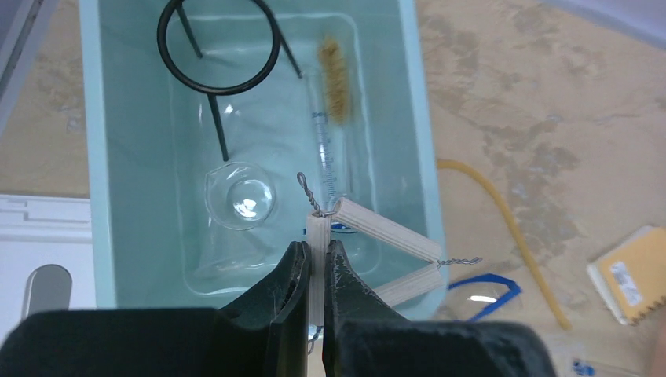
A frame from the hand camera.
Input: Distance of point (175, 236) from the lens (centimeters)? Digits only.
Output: 28.4
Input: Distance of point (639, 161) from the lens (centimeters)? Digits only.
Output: 41.7
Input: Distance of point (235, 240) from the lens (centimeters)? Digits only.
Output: 33.9
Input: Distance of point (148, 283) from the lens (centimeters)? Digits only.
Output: 22.8
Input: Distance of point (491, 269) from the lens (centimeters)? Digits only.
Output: 37.9
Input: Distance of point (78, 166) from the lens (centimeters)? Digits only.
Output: 32.7
